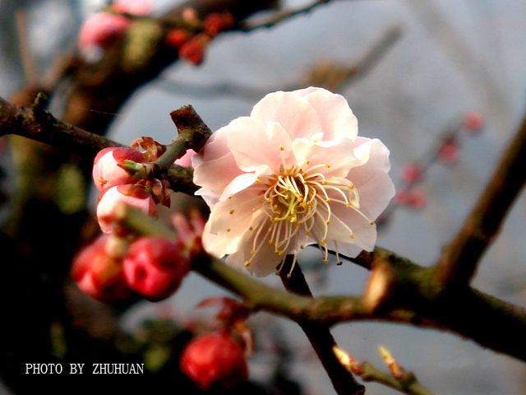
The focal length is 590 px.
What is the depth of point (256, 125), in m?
0.08
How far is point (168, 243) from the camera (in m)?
0.06
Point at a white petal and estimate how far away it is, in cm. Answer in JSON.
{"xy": [288, 113], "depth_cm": 8.2}
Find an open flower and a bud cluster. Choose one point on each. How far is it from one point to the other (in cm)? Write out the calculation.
Open flower: at (292, 181), depth ≈ 8.7 cm
Bud cluster: at (126, 249), depth ≈ 6.3 cm
Gap across the image ≈ 2.0 cm
Depth gap = 8.7 - 6.3 = 2.4 cm
Straight-line distance = sqrt(gap across the image^2 + depth gap^2) = sqrt(2.0^2 + 2.4^2) = 3.1 cm
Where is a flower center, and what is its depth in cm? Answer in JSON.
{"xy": [304, 210], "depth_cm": 8.6}
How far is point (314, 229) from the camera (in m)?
0.09
